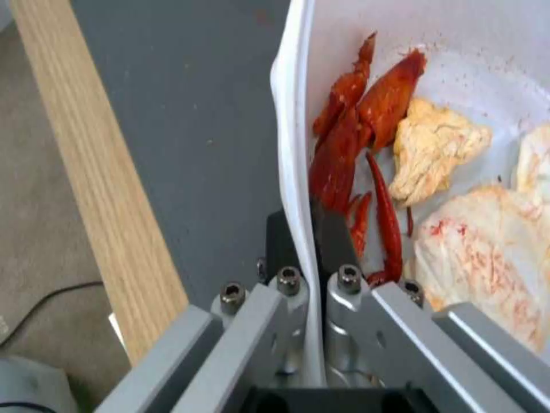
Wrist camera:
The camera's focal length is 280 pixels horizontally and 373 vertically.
### What distance is the point at (402, 74) from the camera at in millimeters?
161

### What distance is the point at (103, 382) from the camera at in millimeters?
766

### What distance is the point at (333, 314) from the camera at in millimeters?
94

### What distance is the point at (67, 63) from the camera at in millimeters?
187

### What distance is the point at (205, 182) from the camera at in millimeters?
180

### What distance is the point at (243, 59) from the camera at in millimeters?
213

### What is the true 3D distance from the point at (211, 99) to the point at (333, 314) in millimeters?
149

